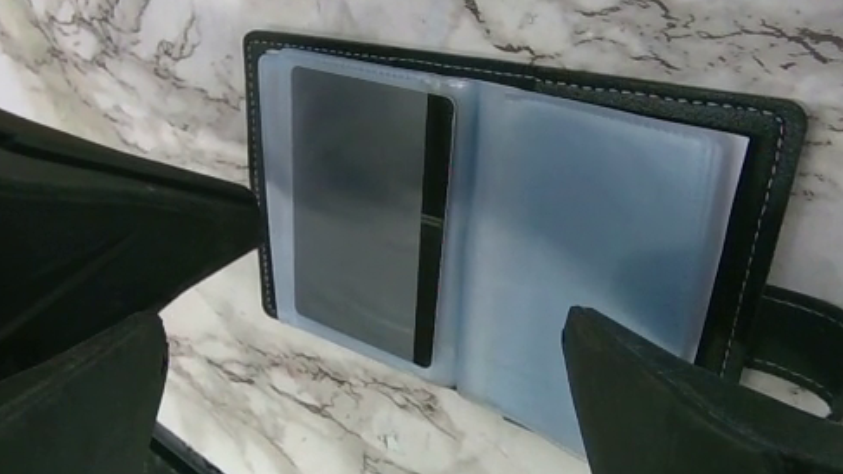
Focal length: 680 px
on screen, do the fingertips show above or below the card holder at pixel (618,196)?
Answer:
Below.
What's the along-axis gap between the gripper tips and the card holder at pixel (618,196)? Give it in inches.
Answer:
Around 1.0 in.
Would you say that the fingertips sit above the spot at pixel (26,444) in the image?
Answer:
Yes.
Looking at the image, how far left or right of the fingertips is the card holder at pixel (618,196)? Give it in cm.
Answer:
Right by 5.8 cm.
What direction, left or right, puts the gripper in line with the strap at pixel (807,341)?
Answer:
Right.
